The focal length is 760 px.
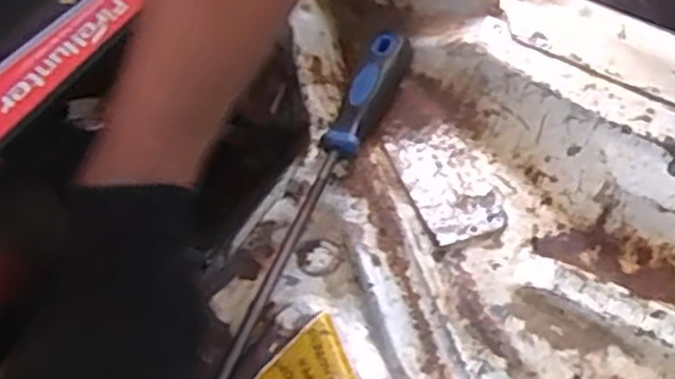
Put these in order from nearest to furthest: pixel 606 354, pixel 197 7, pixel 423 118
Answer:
pixel 197 7, pixel 606 354, pixel 423 118

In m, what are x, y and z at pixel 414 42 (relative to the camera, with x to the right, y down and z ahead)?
(0.052, -0.099, 0.511)

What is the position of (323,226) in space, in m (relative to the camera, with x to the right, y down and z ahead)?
(-0.008, 0.022, 0.445)

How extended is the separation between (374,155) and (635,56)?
7.54 inches

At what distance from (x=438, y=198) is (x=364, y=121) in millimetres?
67

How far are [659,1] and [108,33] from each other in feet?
1.268

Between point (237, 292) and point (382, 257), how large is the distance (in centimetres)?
8.3

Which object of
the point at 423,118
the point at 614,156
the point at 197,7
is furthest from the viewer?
the point at 423,118

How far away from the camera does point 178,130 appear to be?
1.091ft

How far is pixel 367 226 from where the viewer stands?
17.50 inches

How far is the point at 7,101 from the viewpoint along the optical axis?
40.6cm

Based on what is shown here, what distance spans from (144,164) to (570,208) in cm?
25.6

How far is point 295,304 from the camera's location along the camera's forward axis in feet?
1.342

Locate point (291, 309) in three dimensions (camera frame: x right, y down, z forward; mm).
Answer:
(-24, 64, 407)

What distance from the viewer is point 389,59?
495 millimetres

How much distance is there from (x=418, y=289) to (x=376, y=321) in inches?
1.21

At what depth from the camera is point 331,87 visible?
0.501m

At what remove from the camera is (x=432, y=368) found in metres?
0.390

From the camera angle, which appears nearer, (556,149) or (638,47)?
(556,149)

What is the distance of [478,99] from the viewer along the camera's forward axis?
492mm

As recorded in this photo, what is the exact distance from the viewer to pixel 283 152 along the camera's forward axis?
55.9 centimetres

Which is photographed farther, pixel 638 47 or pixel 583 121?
pixel 638 47
